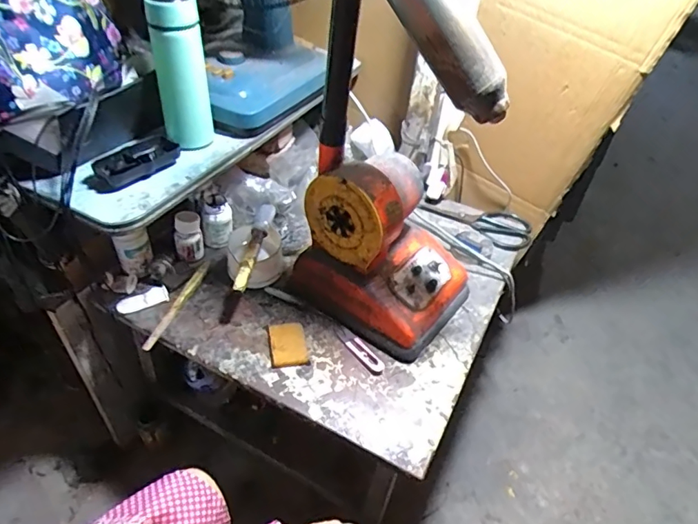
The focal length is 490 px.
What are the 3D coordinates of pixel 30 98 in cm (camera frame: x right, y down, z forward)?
(-36.0, -18.5, 55.5)

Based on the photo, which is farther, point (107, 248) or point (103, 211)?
point (107, 248)

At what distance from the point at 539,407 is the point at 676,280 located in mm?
712

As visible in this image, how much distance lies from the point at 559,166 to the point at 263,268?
1.885 feet

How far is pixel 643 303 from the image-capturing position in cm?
138.6

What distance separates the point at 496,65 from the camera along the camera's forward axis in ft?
1.670

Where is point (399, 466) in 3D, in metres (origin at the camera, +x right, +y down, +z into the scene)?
(0.061, 0.249, 0.597)

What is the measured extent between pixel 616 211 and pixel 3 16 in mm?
2000

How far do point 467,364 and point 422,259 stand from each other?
167 millimetres

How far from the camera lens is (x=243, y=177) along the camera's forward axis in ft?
2.678

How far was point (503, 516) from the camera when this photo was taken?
0.929 m

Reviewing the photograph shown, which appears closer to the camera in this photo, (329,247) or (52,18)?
(52,18)

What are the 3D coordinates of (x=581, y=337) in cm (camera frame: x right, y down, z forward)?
(60.7, 19.7, 127.7)

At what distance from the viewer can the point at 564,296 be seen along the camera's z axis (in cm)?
138.5

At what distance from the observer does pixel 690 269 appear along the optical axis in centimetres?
150.3

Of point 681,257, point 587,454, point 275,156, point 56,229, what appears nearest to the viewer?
point 56,229

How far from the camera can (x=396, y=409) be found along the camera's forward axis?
65.2 cm

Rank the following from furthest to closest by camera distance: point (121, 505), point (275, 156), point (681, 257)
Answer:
point (681, 257)
point (275, 156)
point (121, 505)

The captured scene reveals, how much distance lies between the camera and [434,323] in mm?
724

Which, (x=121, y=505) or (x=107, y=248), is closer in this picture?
(x=121, y=505)

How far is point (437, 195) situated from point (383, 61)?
0.305 meters

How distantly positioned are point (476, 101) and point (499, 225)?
47.6cm

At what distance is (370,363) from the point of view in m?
0.698
